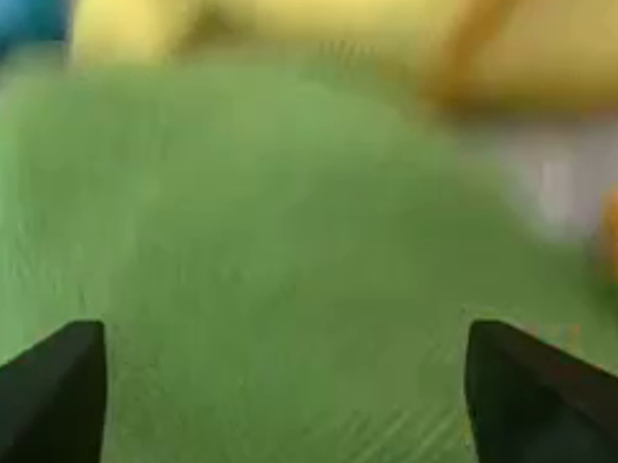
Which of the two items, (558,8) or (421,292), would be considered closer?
(421,292)

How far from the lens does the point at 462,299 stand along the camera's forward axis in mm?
125

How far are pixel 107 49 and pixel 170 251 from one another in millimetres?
82

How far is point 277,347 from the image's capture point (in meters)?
0.116

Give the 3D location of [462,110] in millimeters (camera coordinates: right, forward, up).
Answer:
(32, 180, 26)

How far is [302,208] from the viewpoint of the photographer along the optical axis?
0.125 metres

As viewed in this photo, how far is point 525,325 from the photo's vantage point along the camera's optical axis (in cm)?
12.7

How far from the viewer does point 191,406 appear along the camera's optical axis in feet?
0.367

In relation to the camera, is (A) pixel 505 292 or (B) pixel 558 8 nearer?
(A) pixel 505 292

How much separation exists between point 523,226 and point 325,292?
1.54 inches

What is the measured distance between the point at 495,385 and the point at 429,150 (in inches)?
1.90

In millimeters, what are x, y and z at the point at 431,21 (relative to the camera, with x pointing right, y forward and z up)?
(24, 165, 42)

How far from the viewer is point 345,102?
0.139m

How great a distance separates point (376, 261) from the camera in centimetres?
12.4

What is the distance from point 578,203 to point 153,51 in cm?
9.7

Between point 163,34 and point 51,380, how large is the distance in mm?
112

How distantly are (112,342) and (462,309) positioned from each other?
0.051 metres

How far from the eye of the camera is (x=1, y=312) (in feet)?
0.379

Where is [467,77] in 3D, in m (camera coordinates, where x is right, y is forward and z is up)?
(0.032, 0.173, 0.032)

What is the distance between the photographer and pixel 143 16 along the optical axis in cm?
17.8
